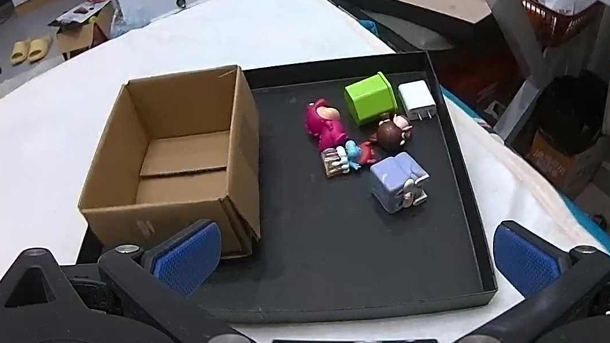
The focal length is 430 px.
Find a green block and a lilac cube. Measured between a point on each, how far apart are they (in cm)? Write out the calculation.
Green block: pixel (370, 97), depth ≈ 50.2 cm
Lilac cube: pixel (399, 177), depth ≈ 41.6 cm
Difference in the image plane ≈ 8.7 cm
Depth difference = 50.2 - 41.6 = 8.6 cm
Straight-line distance = sqrt(difference in the image plane^2 + depth difference^2) = sqrt(8.7^2 + 8.6^2) = 12.2 cm
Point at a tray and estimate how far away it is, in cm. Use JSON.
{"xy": [332, 257], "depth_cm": 40.4}
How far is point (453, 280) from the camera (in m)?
0.38
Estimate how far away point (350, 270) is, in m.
0.39
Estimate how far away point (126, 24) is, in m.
1.49
